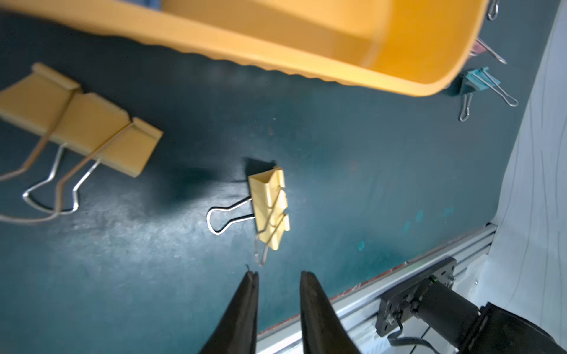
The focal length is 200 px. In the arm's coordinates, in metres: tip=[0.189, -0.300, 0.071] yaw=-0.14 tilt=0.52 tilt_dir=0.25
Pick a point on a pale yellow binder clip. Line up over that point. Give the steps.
Pale yellow binder clip: pixel (269, 209)
Going straight down, the gripper lands at: (240, 221)
Gap right in the image: about 0.019 m
Gap up in the image: about 0.011 m
Image right, in the arm's axes = (cos(yaw), sin(yaw)) = (cos(-0.14), sin(-0.14)) = (0.990, -0.140)
Image up, in the arm's axes = (-sin(yaw), cos(yaw)) = (0.140, 0.990)
Move = gap right * image right + gap up * image up = 0.019 * (0.990, -0.140) + 0.011 * (0.140, 0.990) = (0.020, 0.008) m
New position = tip + move = (0.189, -0.300) + (0.020, 0.008) = (0.209, -0.292) m
Length of the move = sqrt(0.020^2 + 0.008^2) = 0.022 m
Lined up to begin with (within 0.02 m)? 0.022 >= 0.02, so no
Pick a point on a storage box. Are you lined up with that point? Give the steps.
Storage box: pixel (275, 61)
Going straight down, the gripper lands at: (240, 221)
Gap right in the image: about -0.003 m
Gap up in the image: about 0.090 m
Image right, in the arm's axes = (cos(yaw), sin(yaw)) = (cos(-0.14), sin(-0.14)) = (0.990, -0.140)
Image up, in the arm's axes = (-sin(yaw), cos(yaw)) = (0.140, 0.990)
Move = gap right * image right + gap up * image up = -0.003 * (0.990, -0.140) + 0.090 * (0.140, 0.990) = (0.010, 0.090) m
New position = tip + move = (0.189, -0.300) + (0.010, 0.090) = (0.199, -0.210) m
Length of the move = sqrt(0.010^2 + 0.090^2) = 0.091 m
Lined up (within 0.02 m)? 0.091 >= 0.02, so no
